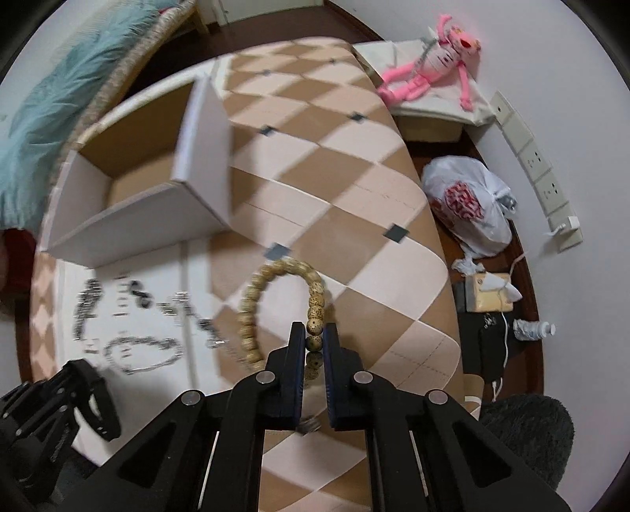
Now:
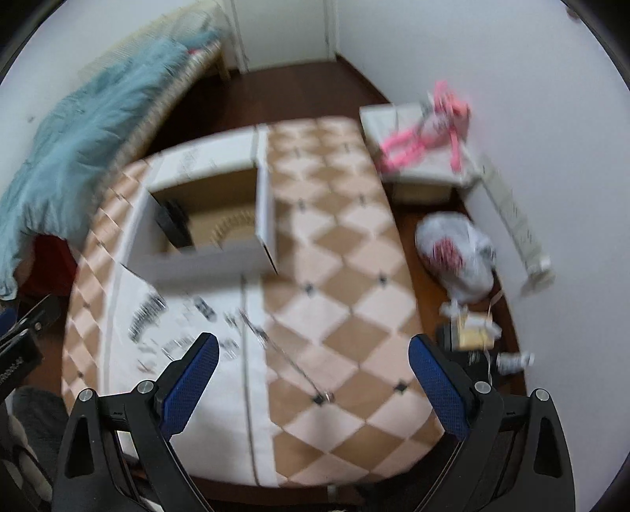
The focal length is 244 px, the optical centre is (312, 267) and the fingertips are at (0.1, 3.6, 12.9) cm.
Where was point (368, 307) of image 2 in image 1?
[373, 275]
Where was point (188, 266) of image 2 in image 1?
[109, 234]
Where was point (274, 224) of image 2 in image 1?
[229, 161]
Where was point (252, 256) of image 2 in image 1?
[175, 204]
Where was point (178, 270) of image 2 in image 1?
[103, 242]
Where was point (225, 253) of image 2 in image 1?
[134, 205]
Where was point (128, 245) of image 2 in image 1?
[52, 219]
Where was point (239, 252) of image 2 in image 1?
[151, 199]
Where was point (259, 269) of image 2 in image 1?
[200, 227]
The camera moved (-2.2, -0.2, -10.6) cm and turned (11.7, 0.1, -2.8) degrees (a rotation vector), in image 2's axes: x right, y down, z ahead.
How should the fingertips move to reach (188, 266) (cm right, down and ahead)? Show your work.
Match in image 1: (109, 234)
Lens distortion: too large to triangulate
Estimated depth ~ 24.4 cm
Right of the camera ~ -13.7 cm
Down from the camera ~ -0.1 cm
Offset = (right, down, depth) - fingertips = (-13.7, -0.1, 24.4) - (0.1, 3.6, 12.9) = (-13.8, -3.7, 11.5) cm
Between the fingers? no
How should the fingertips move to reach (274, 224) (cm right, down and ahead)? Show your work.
Match in image 1: (229, 161)
Lens distortion: too large to triangulate
Estimated depth ~ 30.9 cm
Right of the camera ~ -4.9 cm
Down from the camera ~ -5.6 cm
Offset = (right, down, depth) - fingertips = (-4.9, -5.6, 30.9) - (0.1, 3.6, 12.9) = (-5.0, -9.2, 18.0) cm
Between the fingers? no
